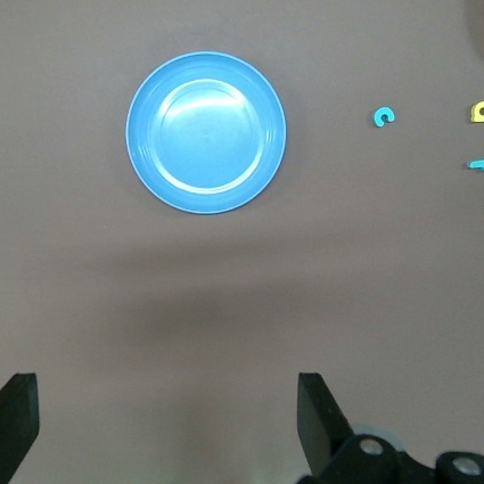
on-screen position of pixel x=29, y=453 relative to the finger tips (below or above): below
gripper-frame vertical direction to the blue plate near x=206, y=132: up
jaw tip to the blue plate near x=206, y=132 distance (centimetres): 43.2
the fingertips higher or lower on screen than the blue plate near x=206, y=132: lower
